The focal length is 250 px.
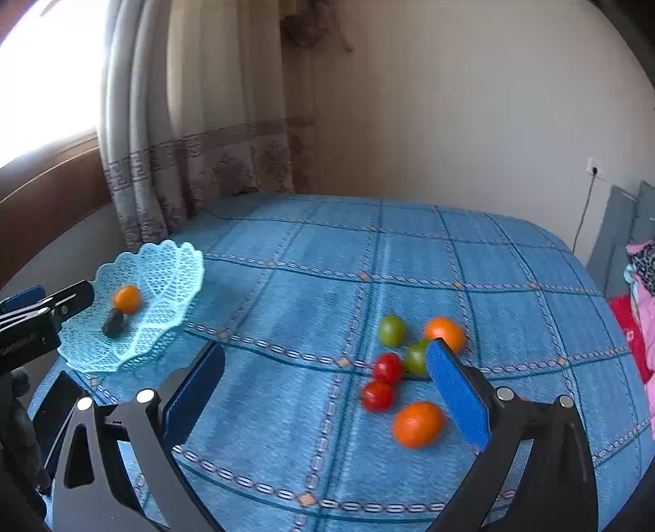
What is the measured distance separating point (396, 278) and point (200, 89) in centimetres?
55.8

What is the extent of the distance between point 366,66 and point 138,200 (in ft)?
3.386

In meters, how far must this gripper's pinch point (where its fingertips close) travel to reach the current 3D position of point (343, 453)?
0.104

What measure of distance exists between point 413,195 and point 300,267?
3.062ft

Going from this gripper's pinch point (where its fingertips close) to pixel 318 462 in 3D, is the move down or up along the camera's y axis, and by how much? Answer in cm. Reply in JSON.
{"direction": "down", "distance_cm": 10.5}

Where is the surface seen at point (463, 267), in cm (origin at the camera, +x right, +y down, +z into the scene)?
(19.8, -0.5, 32.5)

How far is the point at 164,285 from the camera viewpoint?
0.293 metres

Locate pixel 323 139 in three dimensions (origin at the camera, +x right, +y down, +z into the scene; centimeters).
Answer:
(-1.0, -60.1, 105.1)

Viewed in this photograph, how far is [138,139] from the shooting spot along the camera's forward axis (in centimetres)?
26.5

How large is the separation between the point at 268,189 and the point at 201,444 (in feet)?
2.517

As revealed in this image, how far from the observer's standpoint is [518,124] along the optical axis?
28.84 inches

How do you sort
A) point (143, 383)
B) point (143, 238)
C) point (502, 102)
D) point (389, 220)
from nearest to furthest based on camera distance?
1. point (143, 383)
2. point (143, 238)
3. point (389, 220)
4. point (502, 102)

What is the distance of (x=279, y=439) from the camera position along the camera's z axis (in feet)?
0.533

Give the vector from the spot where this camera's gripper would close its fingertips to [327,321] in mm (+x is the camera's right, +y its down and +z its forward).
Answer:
(1, 17, 135)

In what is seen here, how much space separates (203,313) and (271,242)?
161 millimetres

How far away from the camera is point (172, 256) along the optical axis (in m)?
0.298

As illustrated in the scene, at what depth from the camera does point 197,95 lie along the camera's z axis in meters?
0.397

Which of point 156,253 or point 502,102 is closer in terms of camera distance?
point 156,253

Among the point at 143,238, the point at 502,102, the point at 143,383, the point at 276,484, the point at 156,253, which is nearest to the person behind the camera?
the point at 276,484

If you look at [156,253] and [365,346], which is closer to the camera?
[365,346]

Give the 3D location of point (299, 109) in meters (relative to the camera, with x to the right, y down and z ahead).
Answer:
(-0.116, -0.699, 0.935)

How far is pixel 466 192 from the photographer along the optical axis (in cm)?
99.5

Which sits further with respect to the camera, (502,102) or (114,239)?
(502,102)

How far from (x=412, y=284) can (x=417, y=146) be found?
90.8 cm

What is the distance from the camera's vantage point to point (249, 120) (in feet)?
1.929

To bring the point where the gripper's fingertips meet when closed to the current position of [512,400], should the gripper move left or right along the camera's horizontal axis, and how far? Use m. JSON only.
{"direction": "right", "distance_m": 0.059}

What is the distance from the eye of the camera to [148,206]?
328mm
